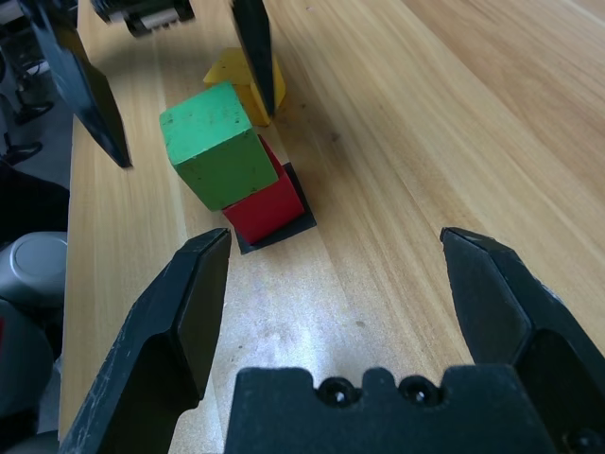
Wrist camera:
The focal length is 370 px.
Input: distance from camera to the yellow cube near (229, 71), in m? Tell me briefly.
Output: About 0.263 meters.
Input: Is the bright red cube near (267, 204) at less than 0.1 meters from the camera? Answer yes or no.
Output: No.
Input: Find the depth of the spot at pixel (554, 55). Answer in m. Tell me briefly.
Output: That's 0.245 meters.
Input: Does the spot at pixel (352, 89) lie beyond 0.7 meters of the camera? Answer yes or no.
Output: No.
Input: Order the spot at pixel (539, 246) and the spot at pixel (577, 21) by distance to the camera: which is closest? Tell me briefly.
Output: The spot at pixel (539, 246) sits closer.
Input: farther from camera: the spot at pixel (239, 301) than the spot at pixel (408, 26)? Answer yes or no.
Output: No.
Input: Kindly provide the distance between the yellow cube near (229, 71) and the spot at pixel (539, 246). Answer in m. Tell me briefly.
Output: 0.223 meters or so.
Input: What's the z-distance of the spot at pixel (154, 26) from the camera, in m? Tell me briefly.
Output: That's 0.198 meters.
